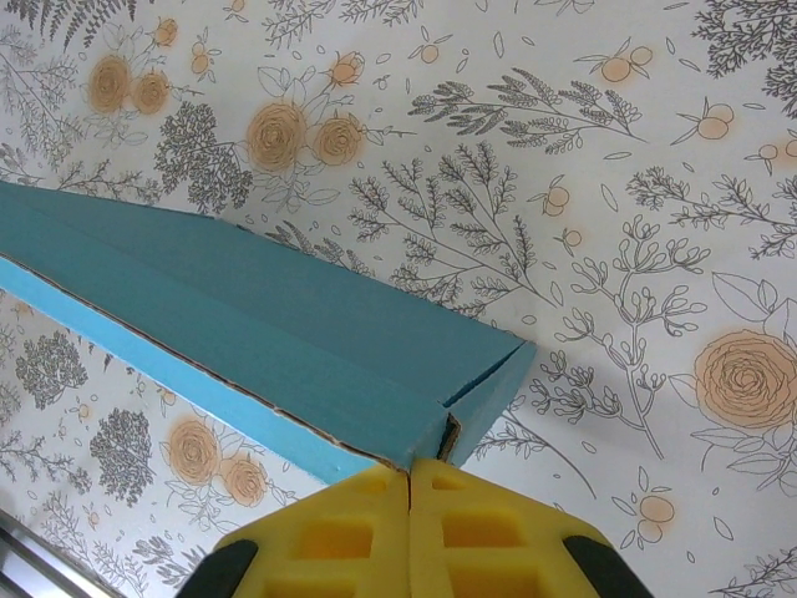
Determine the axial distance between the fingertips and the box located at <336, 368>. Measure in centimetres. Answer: I'd say 2.8 cm.
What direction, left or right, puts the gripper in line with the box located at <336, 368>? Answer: My answer: left.
